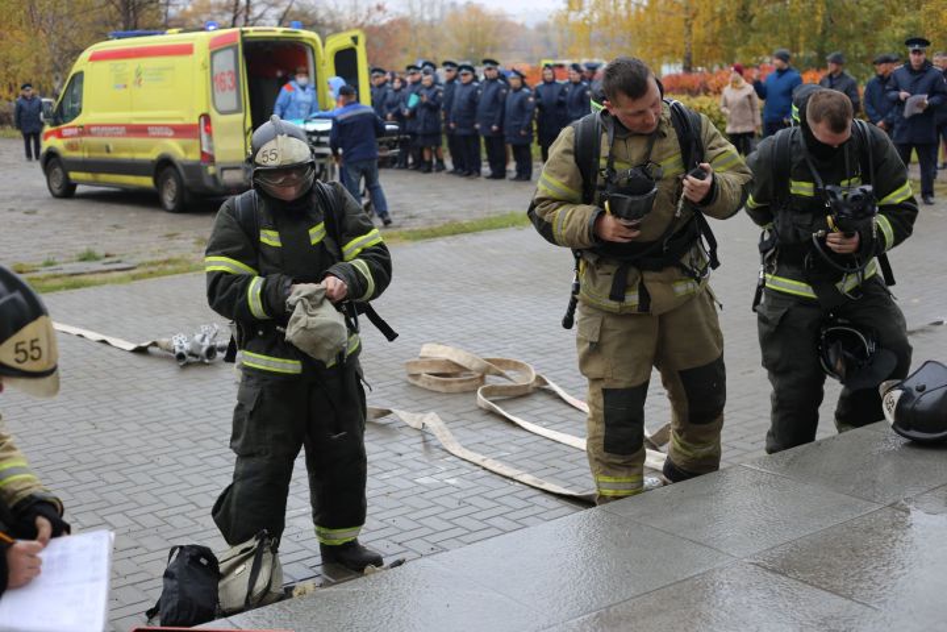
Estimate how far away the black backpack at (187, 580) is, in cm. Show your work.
Edges: (185, 544), (185, 627)
Actual span ~ 28.3 cm
Apparent span = 627 - 544 = 83 px
Focal length ~ 1200 px
Distance from the camera = focal length * actual span / apparent span = 1200 * 28.3 / 83 = 409.2 cm
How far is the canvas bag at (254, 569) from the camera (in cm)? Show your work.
Edges: (257, 534), (257, 607)
Actual span ~ 26.1 cm
Apparent span = 607 - 534 = 73 px
Distance from the camera = focal length * actual span / apparent span = 1200 * 26.1 / 73 = 429.0 cm
